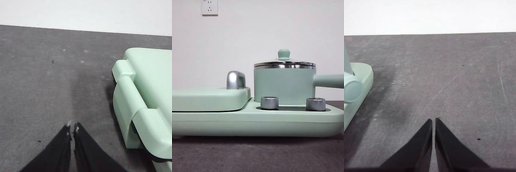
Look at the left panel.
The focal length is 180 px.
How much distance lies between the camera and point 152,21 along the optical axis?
721mm

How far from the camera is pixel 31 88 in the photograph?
0.36m

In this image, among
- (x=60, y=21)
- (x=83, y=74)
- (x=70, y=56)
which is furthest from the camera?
(x=60, y=21)

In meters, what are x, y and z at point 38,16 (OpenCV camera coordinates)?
(-0.173, -0.255, 0.664)

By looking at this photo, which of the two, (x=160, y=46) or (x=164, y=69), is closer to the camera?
(x=164, y=69)

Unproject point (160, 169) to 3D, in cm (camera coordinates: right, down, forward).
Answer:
(8.0, 9.0, 20.5)

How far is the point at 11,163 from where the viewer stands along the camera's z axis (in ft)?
0.76

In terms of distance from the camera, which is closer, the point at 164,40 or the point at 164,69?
the point at 164,69

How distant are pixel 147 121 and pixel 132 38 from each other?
1.768ft

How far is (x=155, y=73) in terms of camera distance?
27.0 centimetres

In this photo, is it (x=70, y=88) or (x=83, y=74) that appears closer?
(x=70, y=88)

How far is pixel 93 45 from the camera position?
590 mm

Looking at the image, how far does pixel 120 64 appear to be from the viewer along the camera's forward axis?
1.005ft

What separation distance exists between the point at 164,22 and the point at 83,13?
0.32m

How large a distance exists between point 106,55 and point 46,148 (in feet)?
1.54

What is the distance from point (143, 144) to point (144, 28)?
2.062 ft

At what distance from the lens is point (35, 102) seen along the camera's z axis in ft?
1.09

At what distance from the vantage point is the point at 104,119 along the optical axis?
0.32 meters

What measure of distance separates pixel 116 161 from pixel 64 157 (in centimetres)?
18.4

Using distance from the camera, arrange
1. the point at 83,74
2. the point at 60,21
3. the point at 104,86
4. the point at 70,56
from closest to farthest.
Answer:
1. the point at 104,86
2. the point at 83,74
3. the point at 70,56
4. the point at 60,21

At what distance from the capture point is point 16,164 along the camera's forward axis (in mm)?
230

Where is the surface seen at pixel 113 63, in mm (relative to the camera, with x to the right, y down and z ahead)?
(74, -61, 497)

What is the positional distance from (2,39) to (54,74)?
0.26m
